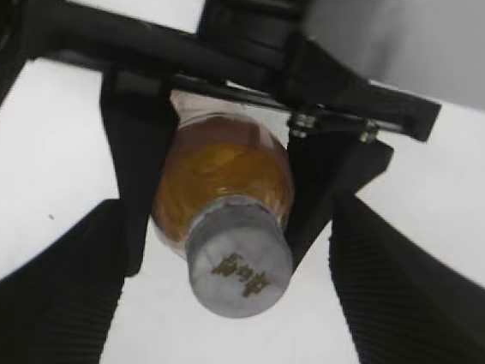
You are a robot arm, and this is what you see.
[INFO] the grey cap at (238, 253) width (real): 2.9 centimeters
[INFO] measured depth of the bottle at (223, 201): 13.4 centimeters
